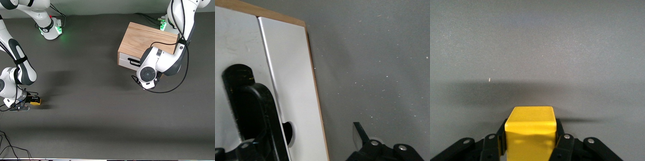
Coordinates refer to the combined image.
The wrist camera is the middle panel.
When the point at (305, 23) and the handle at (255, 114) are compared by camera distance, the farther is the point at (305, 23).
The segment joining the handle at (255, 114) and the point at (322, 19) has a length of 19.7 centimetres.
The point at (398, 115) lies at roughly 23.0 centimetres from the camera.
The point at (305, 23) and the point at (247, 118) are 20.1 centimetres apart.
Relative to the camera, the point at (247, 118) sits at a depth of 13.4 centimetres.
